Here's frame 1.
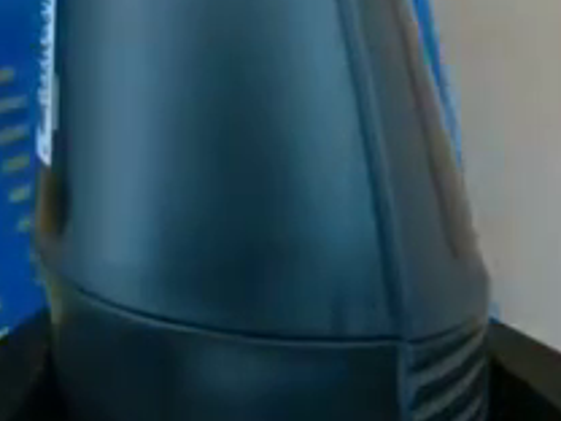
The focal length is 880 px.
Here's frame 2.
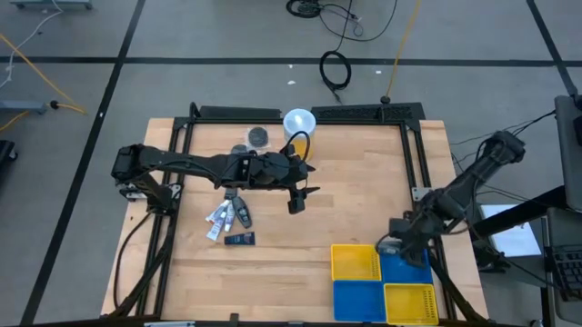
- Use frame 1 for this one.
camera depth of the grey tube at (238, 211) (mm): 72
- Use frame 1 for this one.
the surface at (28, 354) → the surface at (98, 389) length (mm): 11
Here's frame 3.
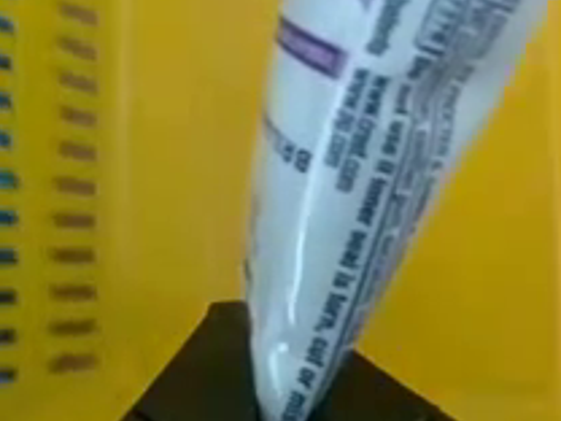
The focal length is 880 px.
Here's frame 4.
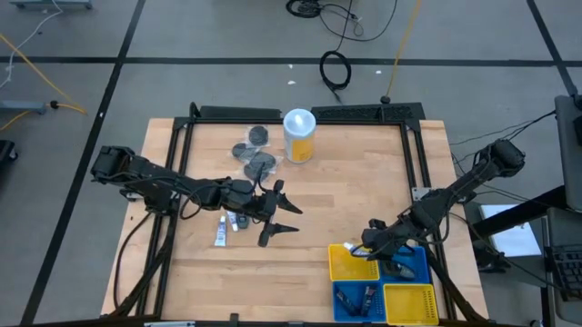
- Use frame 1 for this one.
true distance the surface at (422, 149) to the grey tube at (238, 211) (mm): 16
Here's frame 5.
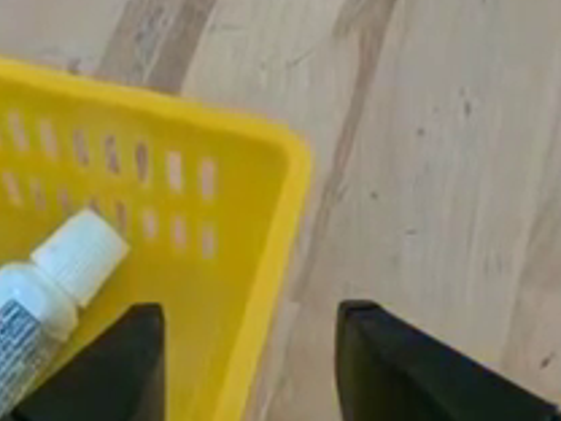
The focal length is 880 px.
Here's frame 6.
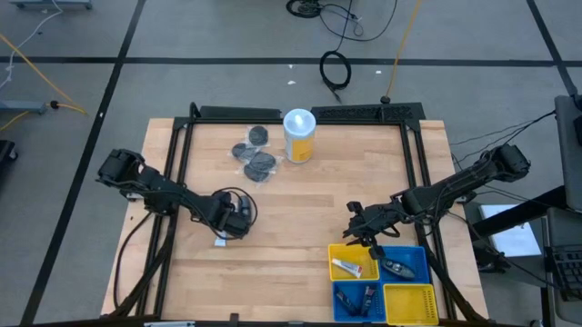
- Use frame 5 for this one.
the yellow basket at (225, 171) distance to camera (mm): 173
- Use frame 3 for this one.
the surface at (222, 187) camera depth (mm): 178
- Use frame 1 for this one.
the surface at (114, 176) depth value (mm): 74
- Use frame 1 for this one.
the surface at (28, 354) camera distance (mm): 86
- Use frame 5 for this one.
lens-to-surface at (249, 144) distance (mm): 163
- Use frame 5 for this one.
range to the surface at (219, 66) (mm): 234
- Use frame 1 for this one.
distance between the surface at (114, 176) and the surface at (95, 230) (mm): 5
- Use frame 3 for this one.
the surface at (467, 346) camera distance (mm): 163
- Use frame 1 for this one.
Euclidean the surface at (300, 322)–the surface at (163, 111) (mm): 21
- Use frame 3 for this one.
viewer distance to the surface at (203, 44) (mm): 180
